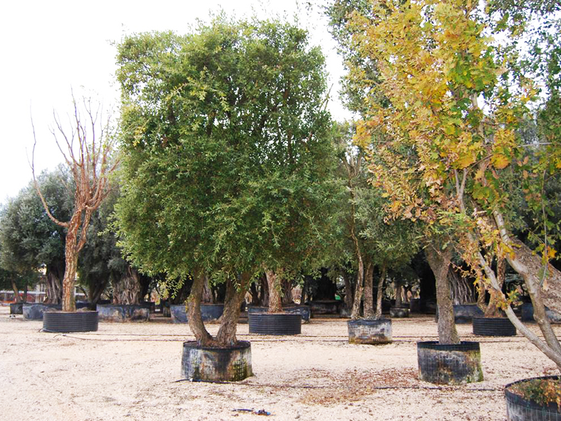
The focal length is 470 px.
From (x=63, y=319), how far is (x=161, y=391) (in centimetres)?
1248

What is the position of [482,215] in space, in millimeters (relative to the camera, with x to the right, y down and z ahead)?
(2299, 52, 5455)

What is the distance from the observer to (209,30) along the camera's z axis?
8.45m

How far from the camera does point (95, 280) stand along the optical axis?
32.0 meters

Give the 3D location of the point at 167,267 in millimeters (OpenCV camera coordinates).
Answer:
(-2061, 1028, 8566)

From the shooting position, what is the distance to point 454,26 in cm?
468

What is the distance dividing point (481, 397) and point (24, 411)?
6.53m

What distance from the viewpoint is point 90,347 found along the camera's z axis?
13965mm

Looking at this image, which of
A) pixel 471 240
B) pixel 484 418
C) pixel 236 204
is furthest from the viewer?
pixel 236 204

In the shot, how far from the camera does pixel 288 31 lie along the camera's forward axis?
868 centimetres

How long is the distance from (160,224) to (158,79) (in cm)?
268

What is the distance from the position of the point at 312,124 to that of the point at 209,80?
2003mm

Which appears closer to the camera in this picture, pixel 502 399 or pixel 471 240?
pixel 471 240

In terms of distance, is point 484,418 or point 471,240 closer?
point 471,240

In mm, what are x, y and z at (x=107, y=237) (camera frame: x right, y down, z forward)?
(-9726, 1497, 26382)

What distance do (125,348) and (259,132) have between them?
8.45 m

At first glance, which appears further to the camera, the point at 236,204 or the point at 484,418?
the point at 236,204

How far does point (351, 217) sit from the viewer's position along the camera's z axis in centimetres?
2000

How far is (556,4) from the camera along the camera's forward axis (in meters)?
5.92

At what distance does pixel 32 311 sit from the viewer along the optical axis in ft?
89.5

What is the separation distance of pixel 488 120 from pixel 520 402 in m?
2.88

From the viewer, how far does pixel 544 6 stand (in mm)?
5930

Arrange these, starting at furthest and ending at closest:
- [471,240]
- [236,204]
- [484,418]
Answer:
[236,204], [484,418], [471,240]
